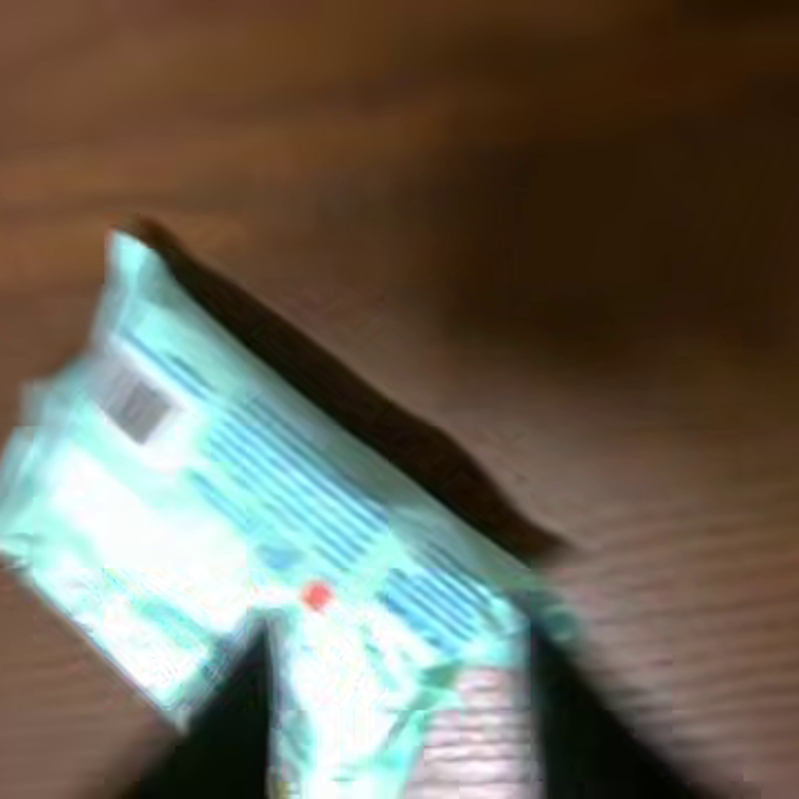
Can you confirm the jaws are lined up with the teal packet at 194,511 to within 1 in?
No
